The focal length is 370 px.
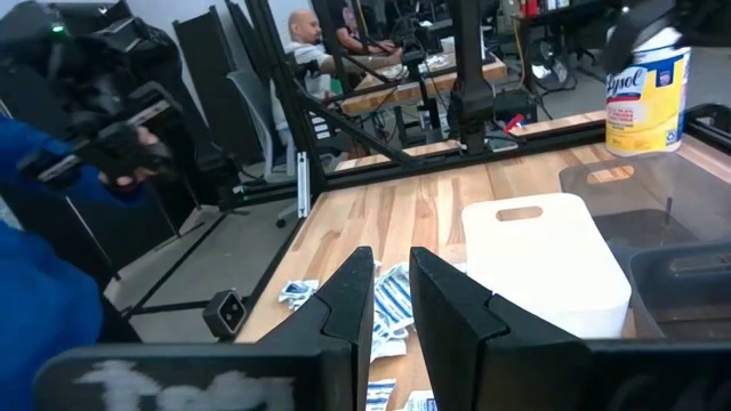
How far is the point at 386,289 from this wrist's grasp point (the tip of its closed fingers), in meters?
0.37

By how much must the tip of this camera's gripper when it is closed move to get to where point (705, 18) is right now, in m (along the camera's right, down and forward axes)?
(0.248, -0.159, 0.170)

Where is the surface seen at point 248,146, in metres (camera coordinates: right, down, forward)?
(-1.139, -0.570, 3.638)

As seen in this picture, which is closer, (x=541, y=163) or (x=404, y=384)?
(x=404, y=384)

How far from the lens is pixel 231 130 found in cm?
359.3

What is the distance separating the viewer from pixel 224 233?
111.96 inches

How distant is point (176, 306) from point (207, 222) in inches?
44.97

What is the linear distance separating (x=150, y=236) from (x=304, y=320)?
3205 mm

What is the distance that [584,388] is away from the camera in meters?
0.04

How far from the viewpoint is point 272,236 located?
2550 millimetres

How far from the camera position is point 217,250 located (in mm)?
2611

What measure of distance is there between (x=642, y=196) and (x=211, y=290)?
7.049 ft

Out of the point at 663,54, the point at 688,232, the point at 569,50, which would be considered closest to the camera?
the point at 688,232

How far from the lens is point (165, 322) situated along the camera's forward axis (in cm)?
201.5

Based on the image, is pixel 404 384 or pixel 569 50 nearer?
pixel 404 384

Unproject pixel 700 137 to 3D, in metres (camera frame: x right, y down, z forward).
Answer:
(0.568, -0.114, 0.620)

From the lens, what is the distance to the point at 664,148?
0.61 m

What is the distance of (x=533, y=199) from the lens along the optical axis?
1.506 feet

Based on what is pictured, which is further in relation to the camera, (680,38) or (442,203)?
(442,203)

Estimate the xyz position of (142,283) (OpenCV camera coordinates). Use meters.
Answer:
(-1.482, 0.526, 2.454)

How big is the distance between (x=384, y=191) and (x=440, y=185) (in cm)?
12.0

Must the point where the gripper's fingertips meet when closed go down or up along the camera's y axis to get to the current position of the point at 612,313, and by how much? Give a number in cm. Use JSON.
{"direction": "down", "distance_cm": 6.8}

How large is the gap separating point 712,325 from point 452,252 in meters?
0.28

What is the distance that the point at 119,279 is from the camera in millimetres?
2611

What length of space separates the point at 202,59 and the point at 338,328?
3.88m

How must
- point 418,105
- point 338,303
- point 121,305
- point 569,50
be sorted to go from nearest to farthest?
point 338,303 → point 418,105 → point 121,305 → point 569,50

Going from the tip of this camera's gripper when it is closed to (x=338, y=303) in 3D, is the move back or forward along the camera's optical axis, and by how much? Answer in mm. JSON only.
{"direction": "back", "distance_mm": 38}
